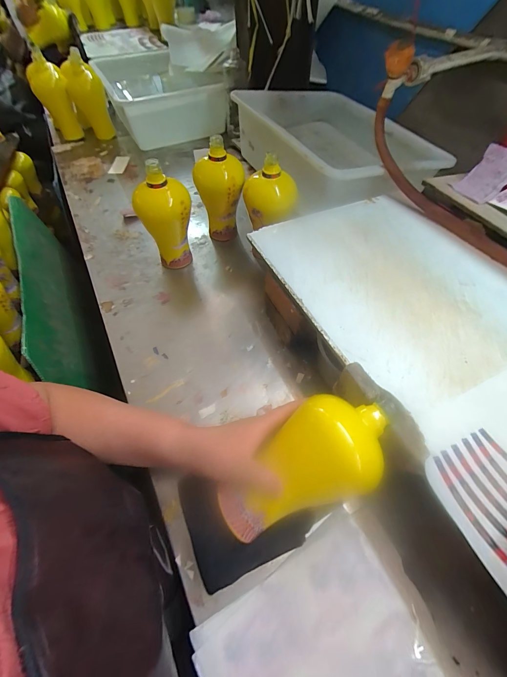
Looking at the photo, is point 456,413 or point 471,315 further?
point 471,315

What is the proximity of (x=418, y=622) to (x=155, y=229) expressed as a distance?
70.1 cm

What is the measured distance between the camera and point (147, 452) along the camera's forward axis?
1.110ft

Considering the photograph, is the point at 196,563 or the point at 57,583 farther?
the point at 196,563

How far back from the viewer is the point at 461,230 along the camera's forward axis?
56.2cm

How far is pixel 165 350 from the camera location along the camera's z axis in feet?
1.749

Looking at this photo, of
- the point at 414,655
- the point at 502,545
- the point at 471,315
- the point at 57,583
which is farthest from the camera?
the point at 471,315

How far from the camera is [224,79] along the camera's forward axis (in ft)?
2.709

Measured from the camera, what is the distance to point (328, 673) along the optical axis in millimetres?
307

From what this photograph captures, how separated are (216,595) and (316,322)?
361mm

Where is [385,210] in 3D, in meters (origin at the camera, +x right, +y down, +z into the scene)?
(0.273, -0.264, 0.600)

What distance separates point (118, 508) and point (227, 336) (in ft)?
1.086

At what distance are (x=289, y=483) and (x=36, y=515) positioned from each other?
0.697 feet

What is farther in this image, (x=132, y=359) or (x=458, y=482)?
(x=132, y=359)

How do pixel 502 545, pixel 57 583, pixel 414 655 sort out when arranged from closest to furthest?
pixel 57 583 < pixel 502 545 < pixel 414 655

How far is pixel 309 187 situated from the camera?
654 mm

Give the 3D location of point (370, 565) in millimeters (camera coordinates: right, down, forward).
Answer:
(144, 278, 356)

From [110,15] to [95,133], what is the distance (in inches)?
19.72

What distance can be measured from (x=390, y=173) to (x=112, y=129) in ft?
2.791

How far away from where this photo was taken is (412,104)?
0.737 metres

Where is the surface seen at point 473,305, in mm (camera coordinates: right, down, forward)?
(338, -51, 446)

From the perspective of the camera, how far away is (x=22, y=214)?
2.380 ft

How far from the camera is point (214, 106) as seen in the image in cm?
88.8
